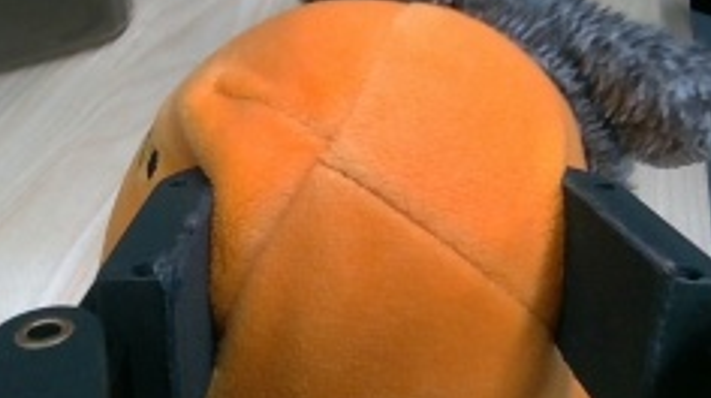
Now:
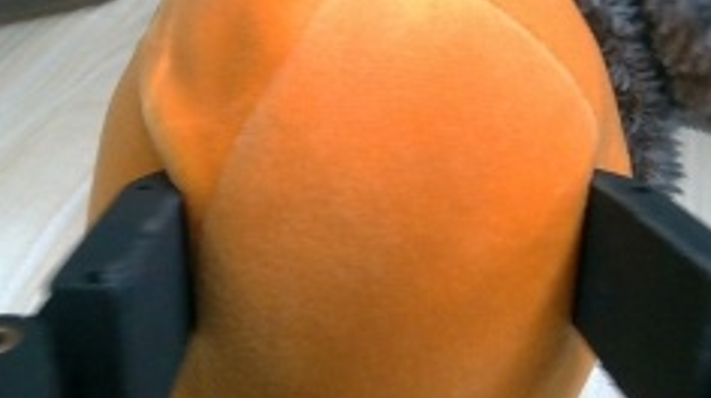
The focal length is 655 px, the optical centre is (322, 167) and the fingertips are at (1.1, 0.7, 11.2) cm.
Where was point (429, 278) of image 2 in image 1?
[428, 274]
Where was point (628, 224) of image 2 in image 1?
[591, 220]
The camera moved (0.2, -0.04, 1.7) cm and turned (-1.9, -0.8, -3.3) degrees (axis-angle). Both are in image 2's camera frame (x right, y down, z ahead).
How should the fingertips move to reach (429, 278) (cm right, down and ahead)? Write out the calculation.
Same point in image 1: (428, 274)
Lens distortion: small
With the camera's turn undone = (428, 274) rotated by (1.9, 0.8, 3.3) degrees = (431, 258)
Shift in y = 258 - 278 = -20 px
Pixels from centre = 258 - 167 = 91 px
Depth = (focal length * move down - pixels from centre * move ahead) / shift = (655 * (-0.04) - 91 * 1.7) / (-20) = (-26.2 - 154.7) / (-20) = -180.9 / (-20) = 9.0 cm
Right of the camera = (x - centre x) * depth / focal length = (429 - 322) * 9.0 / 655 = 1.5 cm
Down from the camera = (y - centre y) * depth / focal length = (278 - 167) * 9.0 / 655 = 1.5 cm
From the fingertips = (right, down, depth) - fingertips = (1.5, 1.5, 9.0) - (1.1, 0.7, 11.2) = (0.4, 0.8, -2.2) cm
Is that point where the fingertips would close? yes
